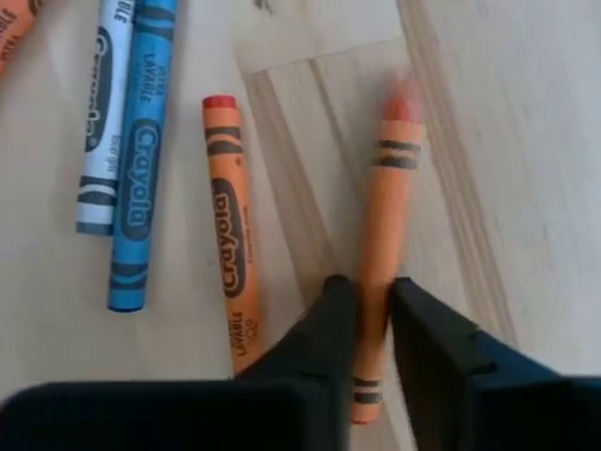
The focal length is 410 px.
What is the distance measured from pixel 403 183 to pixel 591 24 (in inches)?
2.68

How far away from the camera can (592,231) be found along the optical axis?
10.4cm

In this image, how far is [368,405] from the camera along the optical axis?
10.1 centimetres

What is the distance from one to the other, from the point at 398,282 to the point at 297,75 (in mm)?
58

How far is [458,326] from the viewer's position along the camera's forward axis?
0.239ft

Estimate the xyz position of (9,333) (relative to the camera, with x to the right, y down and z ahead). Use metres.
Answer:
(-0.073, 0.027, 0.109)

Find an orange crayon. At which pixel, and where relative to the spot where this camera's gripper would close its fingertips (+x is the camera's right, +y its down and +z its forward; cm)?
(383, 188), offset (-0.1, -2.7, -1.2)

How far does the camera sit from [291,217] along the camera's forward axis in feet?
0.346

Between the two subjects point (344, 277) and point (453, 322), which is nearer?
point (453, 322)

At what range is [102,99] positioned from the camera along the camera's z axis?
9.7cm

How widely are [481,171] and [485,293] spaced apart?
0.033m

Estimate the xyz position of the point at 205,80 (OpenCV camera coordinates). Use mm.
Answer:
(-23, -36, 103)

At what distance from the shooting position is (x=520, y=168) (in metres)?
0.103

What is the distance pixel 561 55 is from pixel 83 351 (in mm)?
147

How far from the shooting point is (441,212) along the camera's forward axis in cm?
10.5

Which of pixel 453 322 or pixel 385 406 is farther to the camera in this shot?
pixel 385 406

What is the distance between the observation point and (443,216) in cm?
10.5
